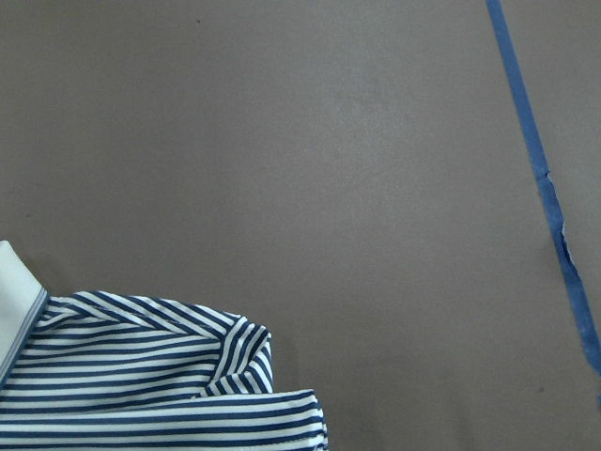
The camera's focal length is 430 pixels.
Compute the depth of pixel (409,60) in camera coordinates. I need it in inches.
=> 12.0 inches
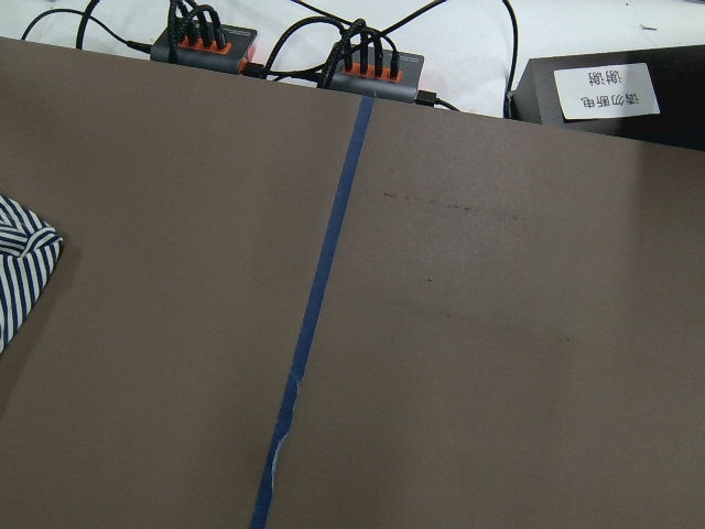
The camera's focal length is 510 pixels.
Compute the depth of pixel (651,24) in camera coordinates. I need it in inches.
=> 21.0 inches
